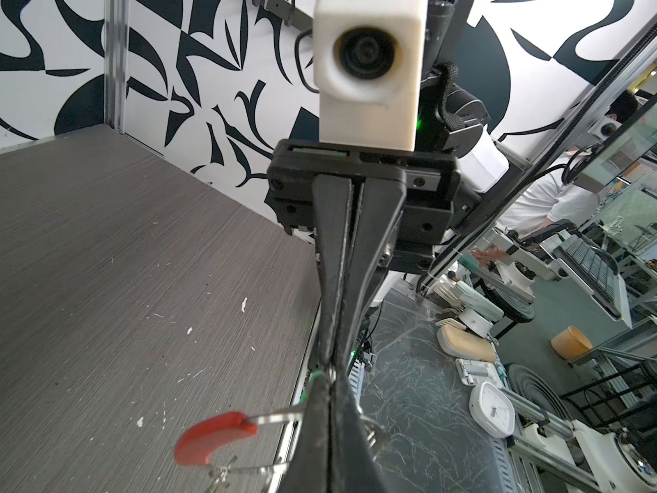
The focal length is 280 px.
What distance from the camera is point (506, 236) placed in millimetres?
739

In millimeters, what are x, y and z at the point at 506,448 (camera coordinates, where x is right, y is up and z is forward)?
(397, -421, 629)

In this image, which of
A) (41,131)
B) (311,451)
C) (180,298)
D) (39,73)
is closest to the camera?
(311,451)

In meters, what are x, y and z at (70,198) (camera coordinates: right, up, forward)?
(-0.515, 0.091, 0.547)

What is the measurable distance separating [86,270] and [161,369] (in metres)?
0.21

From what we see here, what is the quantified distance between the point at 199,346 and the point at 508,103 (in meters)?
0.78

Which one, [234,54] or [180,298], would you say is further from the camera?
[234,54]

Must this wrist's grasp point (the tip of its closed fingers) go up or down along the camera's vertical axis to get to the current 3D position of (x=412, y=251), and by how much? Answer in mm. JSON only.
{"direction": "up", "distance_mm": 45}

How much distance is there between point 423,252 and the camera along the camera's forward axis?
16.5 cm

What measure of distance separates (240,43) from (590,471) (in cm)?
127.8

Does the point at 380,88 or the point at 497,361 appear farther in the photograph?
the point at 497,361

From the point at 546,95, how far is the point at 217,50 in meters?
0.76

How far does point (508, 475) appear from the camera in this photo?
0.58m

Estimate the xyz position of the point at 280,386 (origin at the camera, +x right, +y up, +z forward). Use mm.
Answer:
(-84, -232, 498)

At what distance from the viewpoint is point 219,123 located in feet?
2.44

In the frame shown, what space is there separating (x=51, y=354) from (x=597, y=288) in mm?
901

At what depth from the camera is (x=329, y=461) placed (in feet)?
0.21

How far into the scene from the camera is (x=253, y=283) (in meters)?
0.62

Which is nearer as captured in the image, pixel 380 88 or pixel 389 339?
pixel 380 88

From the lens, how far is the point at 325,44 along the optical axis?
3.13 inches

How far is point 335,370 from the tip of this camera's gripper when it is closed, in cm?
0.9

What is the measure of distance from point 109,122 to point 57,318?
60.4 cm

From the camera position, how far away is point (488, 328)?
796mm

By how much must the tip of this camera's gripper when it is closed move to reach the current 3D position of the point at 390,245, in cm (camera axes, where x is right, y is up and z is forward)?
(3.5, 4.8, 5.5)

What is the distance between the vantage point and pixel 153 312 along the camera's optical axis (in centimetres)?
47.9

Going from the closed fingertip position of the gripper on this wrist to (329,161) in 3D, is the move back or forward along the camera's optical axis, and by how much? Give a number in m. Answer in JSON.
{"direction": "forward", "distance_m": 0.043}

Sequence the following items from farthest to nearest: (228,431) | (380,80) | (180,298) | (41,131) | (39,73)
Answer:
(41,131) → (39,73) → (180,298) → (228,431) → (380,80)
